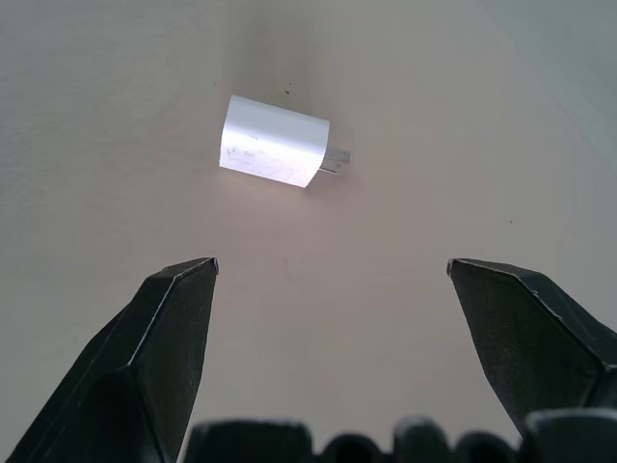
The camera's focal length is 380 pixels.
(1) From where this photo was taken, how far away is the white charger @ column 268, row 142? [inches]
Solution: 6.7in.
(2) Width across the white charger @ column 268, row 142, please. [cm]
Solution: 3.4cm.
